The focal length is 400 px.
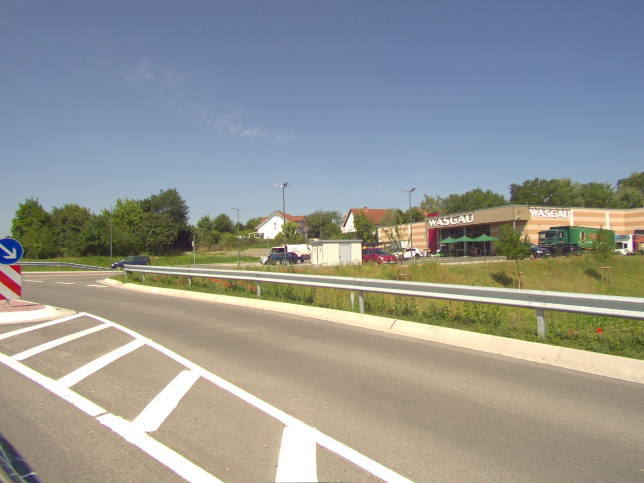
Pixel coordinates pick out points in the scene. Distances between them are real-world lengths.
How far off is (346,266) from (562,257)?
28232mm

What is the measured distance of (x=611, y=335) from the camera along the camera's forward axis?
20.1 m

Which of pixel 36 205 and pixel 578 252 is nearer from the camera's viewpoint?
pixel 578 252

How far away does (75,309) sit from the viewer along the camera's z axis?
1005 centimetres

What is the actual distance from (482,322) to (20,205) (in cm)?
8350

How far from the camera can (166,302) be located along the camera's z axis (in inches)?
468

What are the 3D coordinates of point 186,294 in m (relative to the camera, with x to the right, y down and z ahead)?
(-4.60, 1.76, 13.55)

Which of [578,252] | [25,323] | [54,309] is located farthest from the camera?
[578,252]

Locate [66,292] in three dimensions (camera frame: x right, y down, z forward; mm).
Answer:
(-9419, 1840, 14593)

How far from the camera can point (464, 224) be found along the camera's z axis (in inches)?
2386

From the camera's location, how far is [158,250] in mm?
75973

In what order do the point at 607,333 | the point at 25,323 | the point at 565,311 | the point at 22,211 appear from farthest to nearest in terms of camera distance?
the point at 22,211
the point at 607,333
the point at 25,323
the point at 565,311

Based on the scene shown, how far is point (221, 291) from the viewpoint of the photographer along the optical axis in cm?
1370

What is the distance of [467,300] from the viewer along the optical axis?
761 cm

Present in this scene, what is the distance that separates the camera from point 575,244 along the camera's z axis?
46.1 metres

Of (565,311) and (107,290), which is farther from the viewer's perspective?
(107,290)

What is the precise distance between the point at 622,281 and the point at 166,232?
68890 mm

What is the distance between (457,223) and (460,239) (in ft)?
13.9

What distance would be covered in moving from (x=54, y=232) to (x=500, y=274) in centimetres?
7805

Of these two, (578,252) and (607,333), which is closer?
(607,333)

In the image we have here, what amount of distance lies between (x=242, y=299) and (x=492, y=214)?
51.4m

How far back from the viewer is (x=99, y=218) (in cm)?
6954

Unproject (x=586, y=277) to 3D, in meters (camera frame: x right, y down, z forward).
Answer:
(22.06, 2.89, 34.03)
